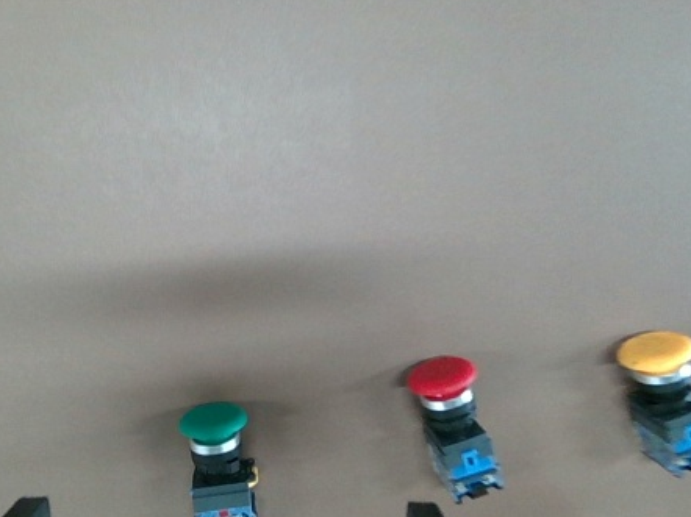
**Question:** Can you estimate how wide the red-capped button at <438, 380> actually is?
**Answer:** 1.5 inches.

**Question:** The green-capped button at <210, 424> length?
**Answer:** 1.5 inches.

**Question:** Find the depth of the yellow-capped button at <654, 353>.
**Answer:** 13.6 inches.

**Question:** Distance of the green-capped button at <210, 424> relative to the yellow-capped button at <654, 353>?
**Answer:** 10.1 inches.

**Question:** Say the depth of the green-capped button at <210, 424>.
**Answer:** 13.4 inches.

